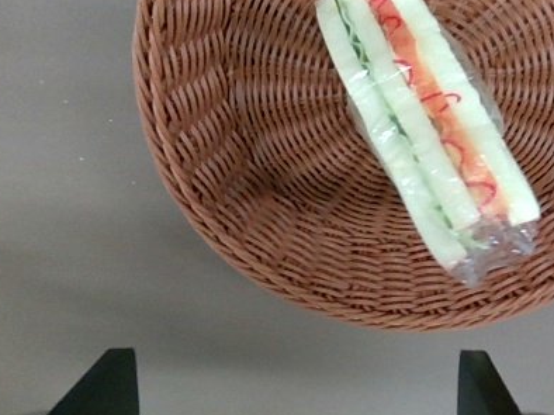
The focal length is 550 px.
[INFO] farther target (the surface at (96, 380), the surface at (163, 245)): the surface at (163, 245)
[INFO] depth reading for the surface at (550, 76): 0.284 metres
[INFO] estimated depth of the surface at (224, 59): 0.313 metres
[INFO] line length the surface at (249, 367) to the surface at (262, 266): 0.146 metres
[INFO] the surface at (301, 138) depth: 0.324 metres
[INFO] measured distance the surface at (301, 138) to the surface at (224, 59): 0.063 metres
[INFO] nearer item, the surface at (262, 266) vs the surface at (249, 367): the surface at (262, 266)
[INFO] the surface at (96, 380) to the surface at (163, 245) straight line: 0.261 metres
